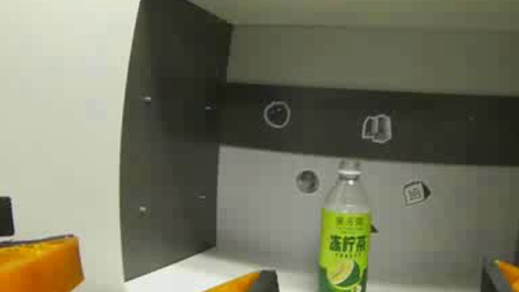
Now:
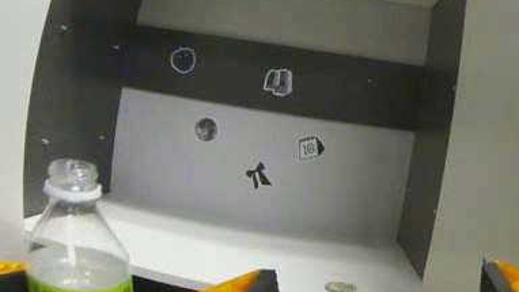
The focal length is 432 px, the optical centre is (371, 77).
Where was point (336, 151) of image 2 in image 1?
[443, 194]
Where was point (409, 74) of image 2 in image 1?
[513, 106]
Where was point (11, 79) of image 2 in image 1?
[94, 154]
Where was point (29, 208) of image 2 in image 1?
[129, 271]
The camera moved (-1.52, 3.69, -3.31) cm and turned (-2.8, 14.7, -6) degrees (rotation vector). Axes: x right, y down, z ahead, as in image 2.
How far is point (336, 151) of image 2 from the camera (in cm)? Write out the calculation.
Same point in image 1: (443, 194)
Lens distortion: too large to triangulate
Depth ≈ 62.9 cm
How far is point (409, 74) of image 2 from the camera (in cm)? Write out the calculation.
Same point in image 1: (513, 106)
Lens distortion: too large to triangulate
Depth ≈ 65.2 cm
